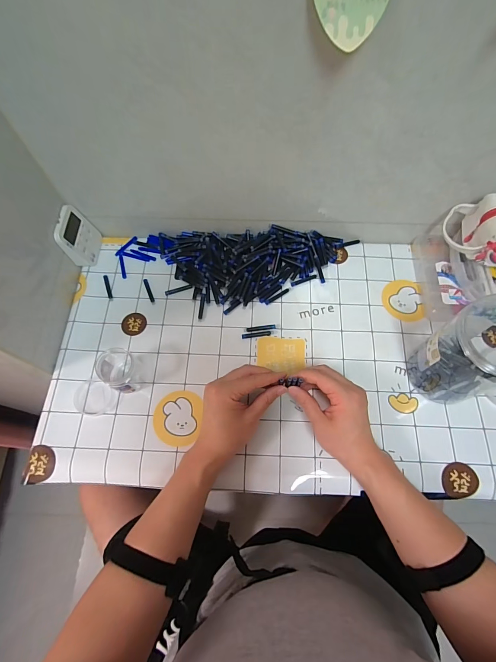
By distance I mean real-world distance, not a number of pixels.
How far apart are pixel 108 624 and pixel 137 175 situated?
0.561m

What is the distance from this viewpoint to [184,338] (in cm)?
52.0

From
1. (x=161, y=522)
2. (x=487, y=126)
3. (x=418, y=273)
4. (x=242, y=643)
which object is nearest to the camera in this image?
(x=242, y=643)

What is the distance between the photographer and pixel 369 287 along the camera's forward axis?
553mm

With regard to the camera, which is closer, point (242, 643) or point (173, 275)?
point (242, 643)

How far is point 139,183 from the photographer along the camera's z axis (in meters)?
0.531

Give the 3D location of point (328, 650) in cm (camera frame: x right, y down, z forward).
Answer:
(7.2, 28.5, 26.9)

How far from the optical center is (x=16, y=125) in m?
0.445

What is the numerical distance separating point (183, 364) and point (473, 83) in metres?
0.494

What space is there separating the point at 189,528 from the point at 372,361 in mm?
346

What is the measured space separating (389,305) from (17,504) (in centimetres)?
132.2

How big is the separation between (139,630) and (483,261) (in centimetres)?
64.8

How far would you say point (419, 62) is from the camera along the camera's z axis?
1.130 feet

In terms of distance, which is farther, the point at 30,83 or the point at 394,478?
the point at 30,83

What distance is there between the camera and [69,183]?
52.8 cm

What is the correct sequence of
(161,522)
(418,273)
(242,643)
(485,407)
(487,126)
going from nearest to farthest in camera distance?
(242,643) → (161,522) → (487,126) → (485,407) → (418,273)

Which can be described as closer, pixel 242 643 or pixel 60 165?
pixel 242 643

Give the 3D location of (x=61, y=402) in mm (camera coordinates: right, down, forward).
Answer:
(-272, 106, 475)

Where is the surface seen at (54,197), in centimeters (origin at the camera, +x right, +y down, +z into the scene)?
(-30.5, -21.0, 53.4)

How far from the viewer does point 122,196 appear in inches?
21.67

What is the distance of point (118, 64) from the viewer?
38.7 centimetres

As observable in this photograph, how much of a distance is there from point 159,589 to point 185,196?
537 mm

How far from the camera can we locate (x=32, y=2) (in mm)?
347
